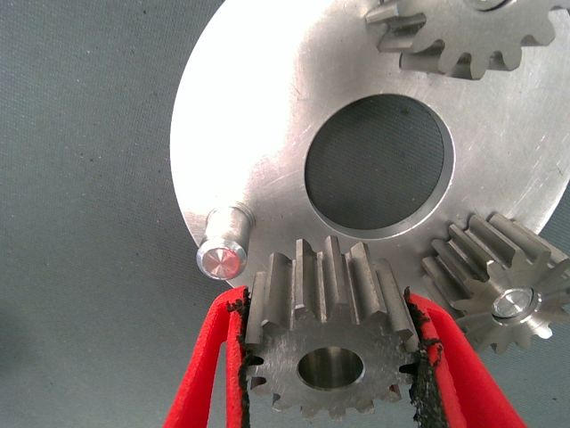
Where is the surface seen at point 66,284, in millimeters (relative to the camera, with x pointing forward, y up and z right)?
(139, -27, -91)

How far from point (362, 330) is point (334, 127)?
0.069m

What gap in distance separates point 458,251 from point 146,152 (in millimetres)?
113

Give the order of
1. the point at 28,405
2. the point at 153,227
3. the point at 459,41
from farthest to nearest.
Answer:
the point at 28,405
the point at 153,227
the point at 459,41

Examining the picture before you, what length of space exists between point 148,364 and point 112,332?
0.023 m

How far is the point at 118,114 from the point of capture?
0.370ft

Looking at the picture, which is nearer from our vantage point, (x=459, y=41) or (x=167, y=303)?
(x=459, y=41)

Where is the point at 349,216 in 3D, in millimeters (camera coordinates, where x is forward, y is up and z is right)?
(131, 1, 22)

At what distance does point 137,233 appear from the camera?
0.131 meters

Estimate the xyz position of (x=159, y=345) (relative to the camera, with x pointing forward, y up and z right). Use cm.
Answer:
(15.6, -5.7, -5.9)

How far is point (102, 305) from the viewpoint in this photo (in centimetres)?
14.5

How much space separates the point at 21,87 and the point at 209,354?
10.3 centimetres

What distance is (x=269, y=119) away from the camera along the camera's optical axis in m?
0.109

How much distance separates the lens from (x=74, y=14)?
101 millimetres

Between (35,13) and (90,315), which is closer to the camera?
(35,13)

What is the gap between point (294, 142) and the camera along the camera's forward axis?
11.2cm

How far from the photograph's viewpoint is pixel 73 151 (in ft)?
0.384

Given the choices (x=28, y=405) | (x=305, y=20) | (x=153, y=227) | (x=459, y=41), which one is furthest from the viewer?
(x=28, y=405)

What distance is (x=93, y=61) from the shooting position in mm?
106

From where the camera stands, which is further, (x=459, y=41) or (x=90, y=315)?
(x=90, y=315)

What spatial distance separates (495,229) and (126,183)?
127mm

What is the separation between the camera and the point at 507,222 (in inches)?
4.67
